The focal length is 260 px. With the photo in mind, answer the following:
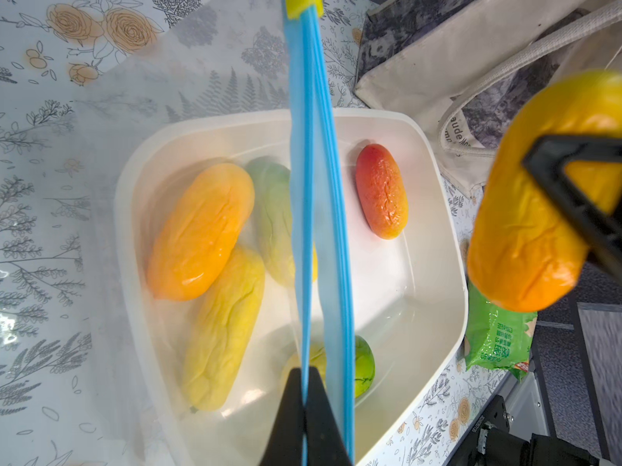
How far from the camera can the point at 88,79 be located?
19.9 centimetres

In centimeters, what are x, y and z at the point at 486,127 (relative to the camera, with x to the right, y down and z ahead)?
(27.0, -15.3, 41.7)

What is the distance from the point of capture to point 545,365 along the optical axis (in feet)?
2.164

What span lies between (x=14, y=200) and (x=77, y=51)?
0.118 meters

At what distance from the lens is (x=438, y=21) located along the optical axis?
0.325 metres

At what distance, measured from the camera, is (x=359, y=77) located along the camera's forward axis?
390 mm

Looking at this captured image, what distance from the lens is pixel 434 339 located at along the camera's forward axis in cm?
34.4

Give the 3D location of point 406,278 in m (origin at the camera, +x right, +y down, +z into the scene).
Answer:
(0.145, 0.066, 0.412)

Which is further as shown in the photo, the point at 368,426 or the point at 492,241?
the point at 368,426

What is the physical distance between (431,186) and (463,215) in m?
0.241

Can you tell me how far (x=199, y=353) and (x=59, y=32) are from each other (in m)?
0.256

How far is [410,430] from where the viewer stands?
1.245 feet

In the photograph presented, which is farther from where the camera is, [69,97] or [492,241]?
[69,97]

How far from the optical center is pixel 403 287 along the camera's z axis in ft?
1.333

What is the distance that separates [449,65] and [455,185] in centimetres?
25.6

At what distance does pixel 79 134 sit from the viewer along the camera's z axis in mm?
192

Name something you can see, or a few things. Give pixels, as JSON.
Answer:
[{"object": "zipper", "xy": [312, 120]}, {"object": "yellow slider", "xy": [302, 7]}]

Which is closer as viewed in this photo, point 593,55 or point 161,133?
point 161,133
